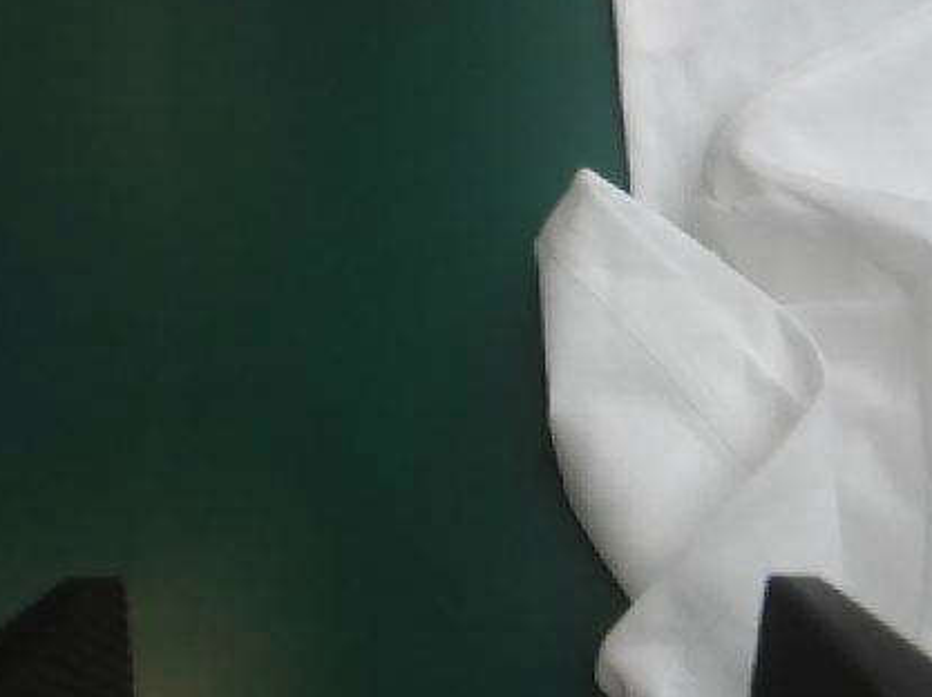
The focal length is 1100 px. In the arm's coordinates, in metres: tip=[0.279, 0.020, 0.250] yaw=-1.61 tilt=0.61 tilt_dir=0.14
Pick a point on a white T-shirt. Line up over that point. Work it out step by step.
White T-shirt: at (895, 217)
Where the gripper would land: (533, 635)
Gap right in the image ~ 0.100 m
Gap up in the image ~ 0.106 m
Image right, in the arm's axes = (cos(yaw), sin(yaw)) = (cos(-1.61), sin(-1.61)) = (-0.039, -0.999)
Image up, in the arm's axes = (-sin(yaw), cos(yaw)) = (0.999, -0.039)
Move = gap right * image right + gap up * image up = 0.100 * (-0.039, -0.999) + 0.106 * (0.999, -0.039) = (0.102, -0.104) m
Goal = tip + move = (0.279, 0.020) + (0.102, -0.104) = (0.381, -0.084) m
Distance to move = sqrt(0.102**2 + (-0.104)**2) = 0.146 m
Already lined up (within 0.02 m)? 0.146 >= 0.02, so no
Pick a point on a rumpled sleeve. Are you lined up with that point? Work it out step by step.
Rumpled sleeve: at (673, 396)
Where the gripper would land: (533, 635)
Gap right in the image ~ 0.040 m
Gap up in the image ~ 0.061 m
Image right, in the arm's axes = (cos(yaw), sin(yaw)) = (cos(-1.61), sin(-1.61)) = (-0.039, -0.999)
Image up, in the arm's axes = (-sin(yaw), cos(yaw)) = (0.999, -0.039)
Move = gap right * image right + gap up * image up = 0.040 * (-0.039, -0.999) + 0.061 * (0.999, -0.039) = (0.059, -0.042) m
Goal = tip + move = (0.279, 0.020) + (0.059, -0.042) = (0.338, -0.022) m
Distance to move = sqrt(0.059**2 + (-0.042)**2) = 0.072 m
Lined up (within 0.02 m)? 0.072 >= 0.02, so no
